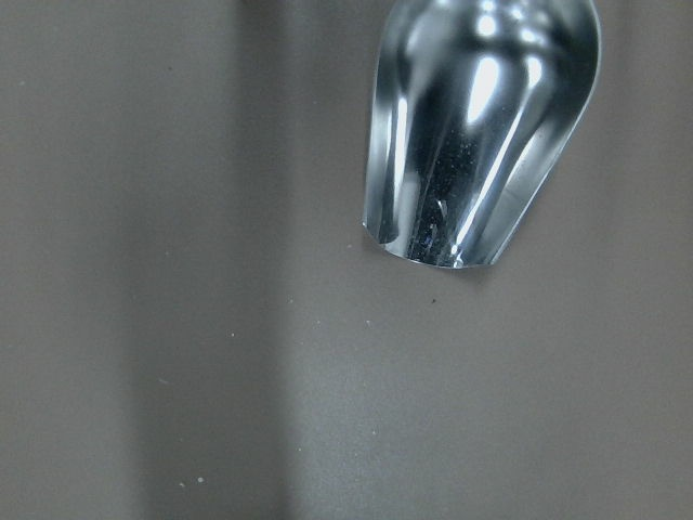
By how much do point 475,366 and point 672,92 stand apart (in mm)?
178

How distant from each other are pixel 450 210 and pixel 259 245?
10.3cm

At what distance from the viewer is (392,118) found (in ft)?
0.772

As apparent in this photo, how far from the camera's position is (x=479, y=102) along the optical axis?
9.29 inches

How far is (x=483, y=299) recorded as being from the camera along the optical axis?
0.274 metres

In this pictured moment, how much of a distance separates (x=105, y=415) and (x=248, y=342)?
92mm

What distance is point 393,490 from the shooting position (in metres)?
0.287

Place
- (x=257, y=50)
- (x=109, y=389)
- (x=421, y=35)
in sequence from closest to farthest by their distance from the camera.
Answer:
(x=421, y=35) → (x=257, y=50) → (x=109, y=389)

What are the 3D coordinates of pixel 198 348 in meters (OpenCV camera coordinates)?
(-0.083, 0.050, 0.278)

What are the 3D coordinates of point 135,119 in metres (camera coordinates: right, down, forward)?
(-0.111, -0.073, 0.263)

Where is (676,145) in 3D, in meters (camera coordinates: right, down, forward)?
(0.174, -0.060, 0.264)

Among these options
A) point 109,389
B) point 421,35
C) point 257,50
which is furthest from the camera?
point 109,389

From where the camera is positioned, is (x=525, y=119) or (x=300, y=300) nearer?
(x=525, y=119)

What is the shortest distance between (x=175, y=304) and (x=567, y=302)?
21.5 centimetres

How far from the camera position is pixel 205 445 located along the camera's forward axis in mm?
284

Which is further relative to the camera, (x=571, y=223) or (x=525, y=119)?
(x=571, y=223)

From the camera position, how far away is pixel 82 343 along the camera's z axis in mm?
277

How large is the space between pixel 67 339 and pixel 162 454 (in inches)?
3.29

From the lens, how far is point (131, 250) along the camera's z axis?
10.68 inches

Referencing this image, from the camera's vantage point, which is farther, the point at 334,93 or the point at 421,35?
the point at 334,93

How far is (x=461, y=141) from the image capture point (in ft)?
0.787

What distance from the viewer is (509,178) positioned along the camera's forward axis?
0.791 feet

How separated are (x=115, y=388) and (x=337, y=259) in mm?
144
